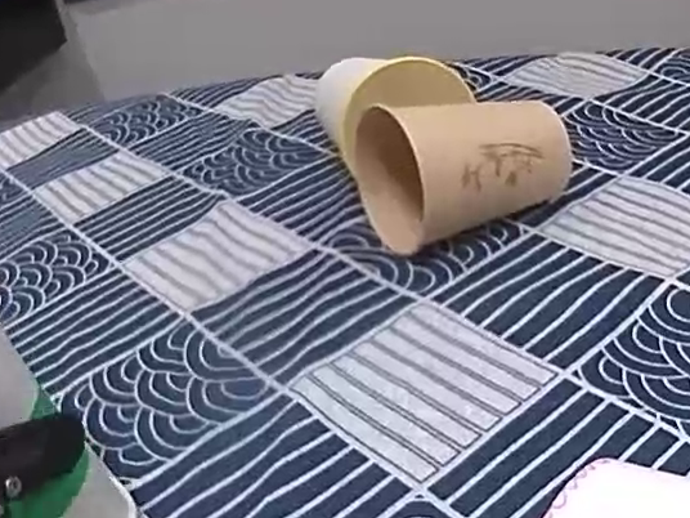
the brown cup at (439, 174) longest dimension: 0.104 m.
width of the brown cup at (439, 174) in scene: 0.055 m.
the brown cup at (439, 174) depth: 0.330 m.
